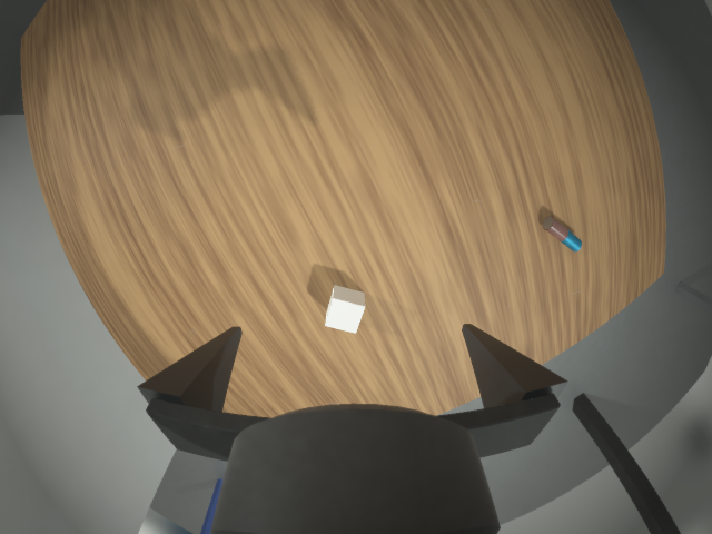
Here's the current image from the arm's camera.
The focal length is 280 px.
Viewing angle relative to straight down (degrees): 20
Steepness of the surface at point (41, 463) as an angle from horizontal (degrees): 90
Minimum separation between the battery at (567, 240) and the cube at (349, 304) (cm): 17.5
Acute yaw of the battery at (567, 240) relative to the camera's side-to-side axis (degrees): 24
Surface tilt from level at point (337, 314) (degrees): 0
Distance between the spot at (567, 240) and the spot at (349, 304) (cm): 21.0
